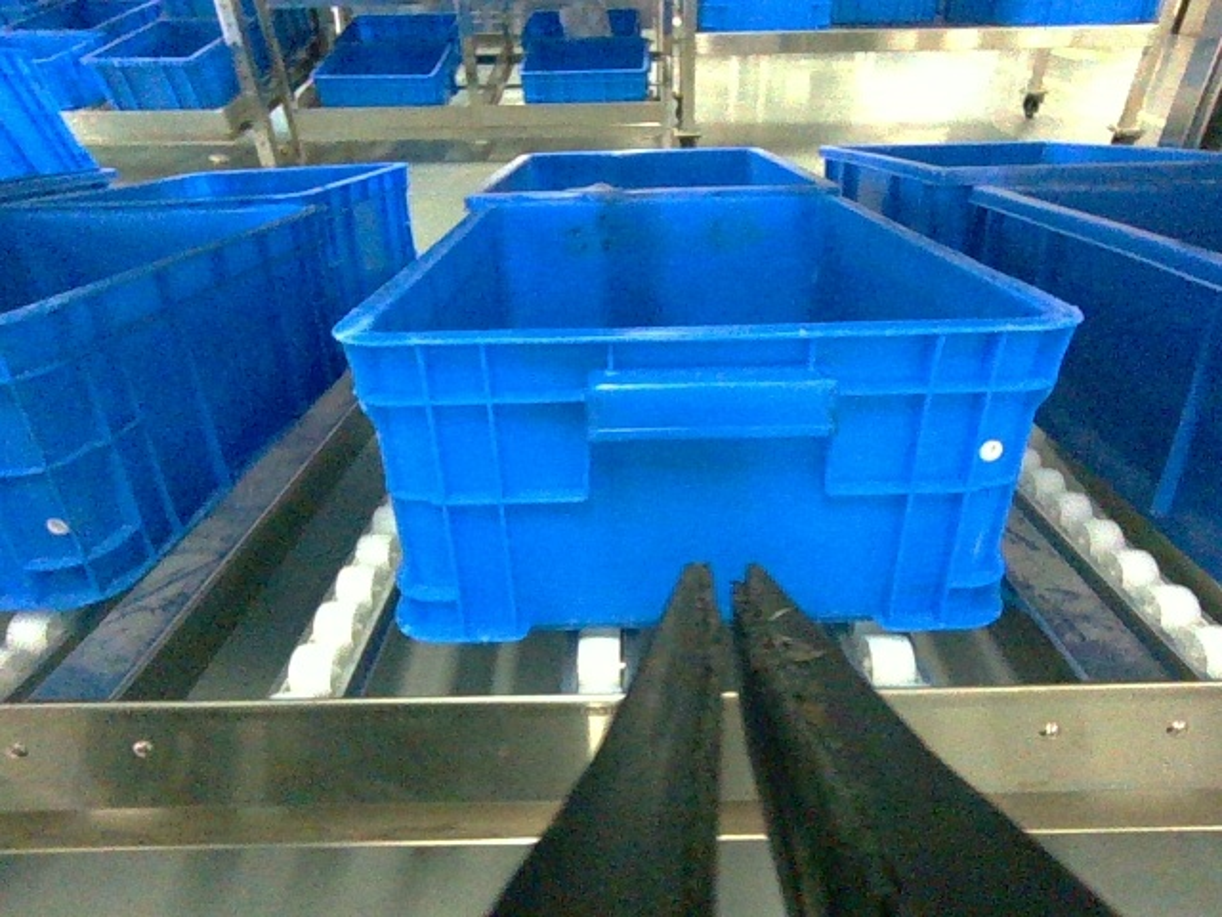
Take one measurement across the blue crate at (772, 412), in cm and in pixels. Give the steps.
Physical size ≈ 29.2 cm
Edges: (375, 422), (1035, 406)
Size in the image = sqrt((1035 - 375)^2 + (422 - 406)^2) = 660 px
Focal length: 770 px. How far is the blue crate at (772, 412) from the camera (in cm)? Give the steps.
Depth = focal length * physical size / size in the image = 770 * 29.2 / 660 = 34.1 cm
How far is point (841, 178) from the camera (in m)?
0.978
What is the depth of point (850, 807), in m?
0.060
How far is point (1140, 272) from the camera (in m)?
0.484
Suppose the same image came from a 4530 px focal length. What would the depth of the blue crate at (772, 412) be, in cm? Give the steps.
Depth = focal length * physical size / size in the image = 4530 * 29.2 / 660 = 200.4 cm
